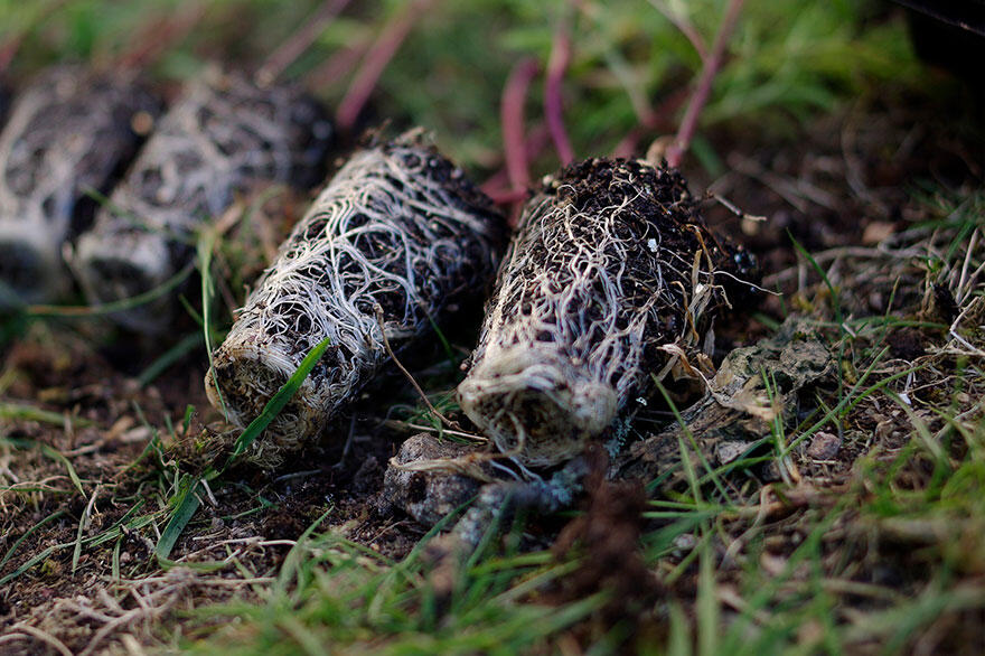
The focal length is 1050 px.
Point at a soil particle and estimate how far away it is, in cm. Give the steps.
Pixel: (430, 479)
Edge pixels: (381, 495), (486, 465)
Apparent size = sqrt((486 - 381)^2 + (495 - 465)^2) = 109 px
Actual size: about 1.3 cm
Distance = focal length * actual size / apparent size = 1050 * 1.3 / 109 = 12.5 cm
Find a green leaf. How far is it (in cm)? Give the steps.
Pixel: (278, 401)
Edge pixels: (225, 467), (328, 339)
Apparent size = sqrt((328 - 225)^2 + (467 - 339)^2) = 164 px
Actual size: about 1.9 cm
Distance = focal length * actual size / apparent size = 1050 * 1.9 / 164 = 12.2 cm
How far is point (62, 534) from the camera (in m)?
0.131
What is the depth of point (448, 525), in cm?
12.0
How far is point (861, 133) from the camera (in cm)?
18.7
